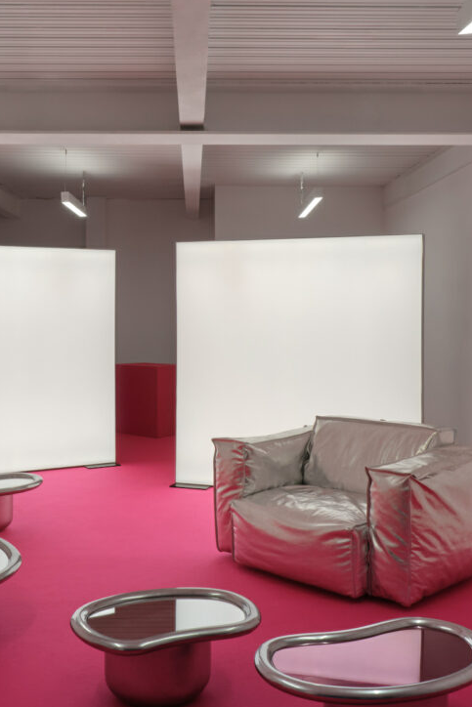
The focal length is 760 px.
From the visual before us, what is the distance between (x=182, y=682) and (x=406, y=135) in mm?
4131

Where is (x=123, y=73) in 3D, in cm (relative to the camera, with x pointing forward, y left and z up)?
(520, 79, 197)

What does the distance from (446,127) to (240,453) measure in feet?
9.30

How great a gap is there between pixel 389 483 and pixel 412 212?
17.3 ft

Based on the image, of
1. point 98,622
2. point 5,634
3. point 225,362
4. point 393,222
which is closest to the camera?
point 98,622

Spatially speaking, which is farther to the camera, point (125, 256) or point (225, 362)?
point (125, 256)

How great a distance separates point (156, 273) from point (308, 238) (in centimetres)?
462

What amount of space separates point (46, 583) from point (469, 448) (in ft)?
8.65

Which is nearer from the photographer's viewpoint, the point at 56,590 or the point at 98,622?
the point at 98,622

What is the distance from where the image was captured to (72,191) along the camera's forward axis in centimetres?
1035

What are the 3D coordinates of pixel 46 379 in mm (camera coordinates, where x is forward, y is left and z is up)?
(7604, 1924, -260)

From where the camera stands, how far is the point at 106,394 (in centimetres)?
792

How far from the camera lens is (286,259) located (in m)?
7.11

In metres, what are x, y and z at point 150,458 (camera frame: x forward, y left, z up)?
(8.36, 0.94, -1.15)

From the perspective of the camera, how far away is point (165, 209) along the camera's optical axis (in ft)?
37.0

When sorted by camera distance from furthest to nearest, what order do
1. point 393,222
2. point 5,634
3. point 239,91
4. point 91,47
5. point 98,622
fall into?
point 393,222
point 239,91
point 91,47
point 5,634
point 98,622

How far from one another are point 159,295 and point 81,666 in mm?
8212

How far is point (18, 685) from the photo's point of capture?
128 inches

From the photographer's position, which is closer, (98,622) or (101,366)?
(98,622)

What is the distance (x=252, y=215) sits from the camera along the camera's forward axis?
383 inches

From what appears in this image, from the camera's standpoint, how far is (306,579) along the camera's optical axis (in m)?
4.39

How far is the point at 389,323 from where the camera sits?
689 cm

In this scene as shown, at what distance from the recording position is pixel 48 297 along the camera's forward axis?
7.63m
